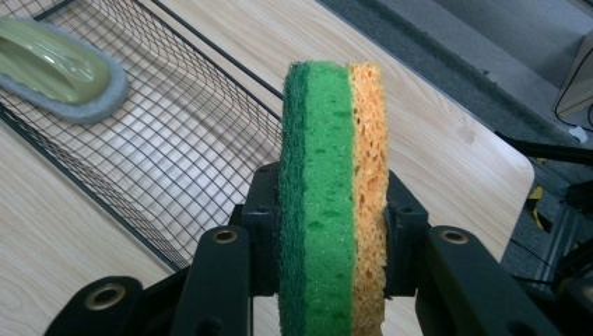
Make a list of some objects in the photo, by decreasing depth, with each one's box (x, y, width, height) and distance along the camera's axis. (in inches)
- black wire basket: [0, 0, 281, 270], 12.5 in
- green handled scrub brush: [0, 17, 129, 106], 11.0 in

